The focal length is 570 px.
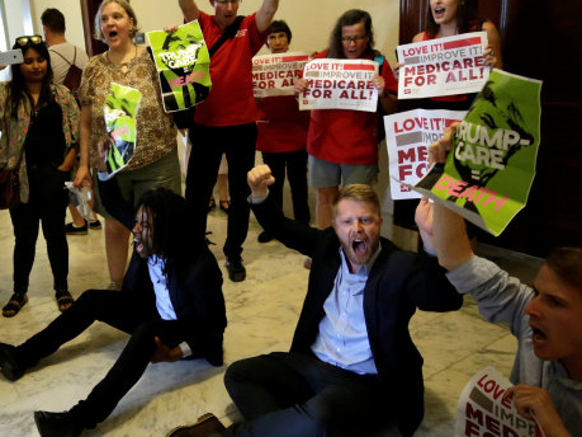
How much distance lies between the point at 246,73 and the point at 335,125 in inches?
21.7

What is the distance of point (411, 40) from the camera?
10.4 feet

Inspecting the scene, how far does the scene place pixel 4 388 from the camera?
2254 millimetres

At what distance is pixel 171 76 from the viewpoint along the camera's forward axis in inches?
106

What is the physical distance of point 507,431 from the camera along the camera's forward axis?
123 centimetres

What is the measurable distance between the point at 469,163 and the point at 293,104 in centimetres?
247

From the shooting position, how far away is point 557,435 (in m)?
1.05

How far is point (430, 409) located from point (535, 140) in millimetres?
1252

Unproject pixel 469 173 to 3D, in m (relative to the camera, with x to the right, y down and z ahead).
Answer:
(0.37, -0.10, 1.24)

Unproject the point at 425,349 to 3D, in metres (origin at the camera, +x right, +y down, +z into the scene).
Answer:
(0.57, 0.56, 2.52)

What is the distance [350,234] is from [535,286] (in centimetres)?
62

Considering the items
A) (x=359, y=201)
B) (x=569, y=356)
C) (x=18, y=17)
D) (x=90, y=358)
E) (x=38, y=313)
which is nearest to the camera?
(x=569, y=356)

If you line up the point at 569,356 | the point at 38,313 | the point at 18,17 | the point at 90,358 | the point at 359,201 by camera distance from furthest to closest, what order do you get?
the point at 18,17, the point at 38,313, the point at 90,358, the point at 359,201, the point at 569,356

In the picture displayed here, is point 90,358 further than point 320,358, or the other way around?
point 90,358

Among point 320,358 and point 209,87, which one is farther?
point 209,87

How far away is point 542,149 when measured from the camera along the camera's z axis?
3072 mm

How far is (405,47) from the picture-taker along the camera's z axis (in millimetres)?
2669

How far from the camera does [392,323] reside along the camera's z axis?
1751 millimetres

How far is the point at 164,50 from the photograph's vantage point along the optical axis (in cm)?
269

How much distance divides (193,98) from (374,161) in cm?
105

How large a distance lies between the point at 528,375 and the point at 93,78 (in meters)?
2.24

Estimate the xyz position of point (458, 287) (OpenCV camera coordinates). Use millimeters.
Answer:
(403, 168, 1438)

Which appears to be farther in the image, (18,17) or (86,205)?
(18,17)
